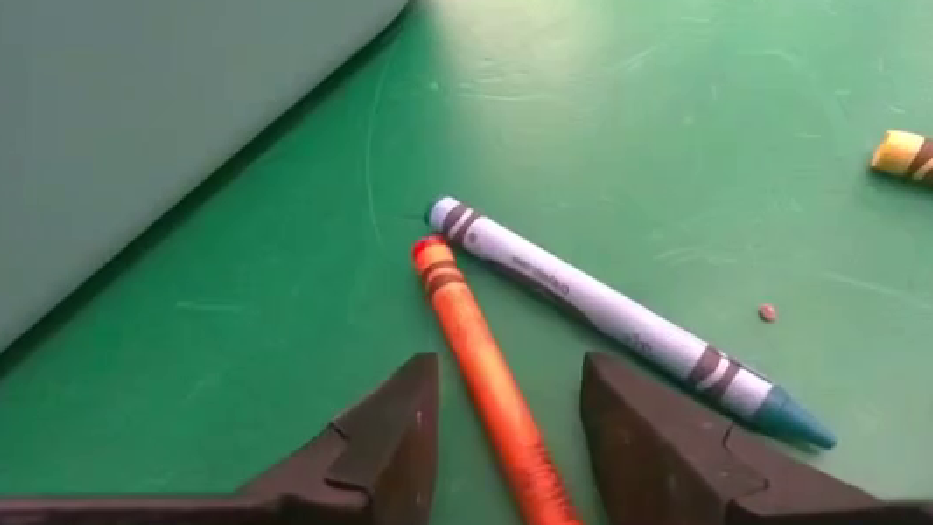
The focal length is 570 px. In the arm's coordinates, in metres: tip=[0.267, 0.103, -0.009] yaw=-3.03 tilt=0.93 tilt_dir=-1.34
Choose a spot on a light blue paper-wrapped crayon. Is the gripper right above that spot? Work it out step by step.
Light blue paper-wrapped crayon: pixel (624, 319)
Spot straight below the gripper: (514, 378)
Gap right in the image ~ 0.021 m
Gap up in the image ~ 0.007 m
Image right, in the arm's axes = (cos(yaw), sin(yaw)) = (cos(-3.03), sin(-3.03)) = (-0.994, -0.111)
Image up, in the arm's axes = (-sin(yaw), cos(yaw)) = (0.111, -0.994)
Move = gap right * image right + gap up * image up = 0.021 * (-0.994, -0.111) + 0.007 * (0.111, -0.994) = (-0.020, -0.009) m
New position = tip + move = (0.267, 0.103) + (-0.020, -0.009) = (0.247, 0.094) m
Length of the move = sqrt((-0.020)**2 + (-0.009)**2) = 0.022 m
Lined up (within 0.02 m)? 0.022 >= 0.02, so no
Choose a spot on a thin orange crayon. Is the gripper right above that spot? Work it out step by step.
Thin orange crayon: pixel (501, 406)
Spot straight below the gripper: (514, 378)
Gap right in the image ~ -0.002 m
Gap up in the image ~ -0.008 m
Image right, in the arm's axes = (cos(yaw), sin(yaw)) = (cos(-3.03), sin(-3.03)) = (-0.994, -0.111)
Image up, in the arm's axes = (-sin(yaw), cos(yaw)) = (0.111, -0.994)
Move = gap right * image right + gap up * image up = -0.002 * (-0.994, -0.111) + (-0.008) * (0.111, -0.994) = (0.001, 0.008) m
New position = tip + move = (0.267, 0.103) + (0.001, 0.008) = (0.268, 0.111) m
Length of the move = sqrt(0.001**2 + 0.008**2) = 0.008 m
Lined up (within 0.02 m)? 0.008 < 0.02, so yes
